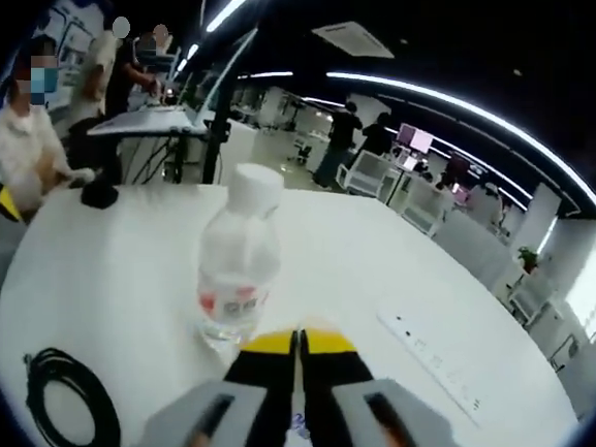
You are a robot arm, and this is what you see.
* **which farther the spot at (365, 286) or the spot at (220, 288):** The spot at (365, 286)
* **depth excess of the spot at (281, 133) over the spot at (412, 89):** 1.47 m
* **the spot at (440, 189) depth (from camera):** 2.00 m
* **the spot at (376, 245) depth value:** 0.53 m
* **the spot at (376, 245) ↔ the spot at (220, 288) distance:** 0.47 m
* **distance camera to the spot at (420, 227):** 2.05 m
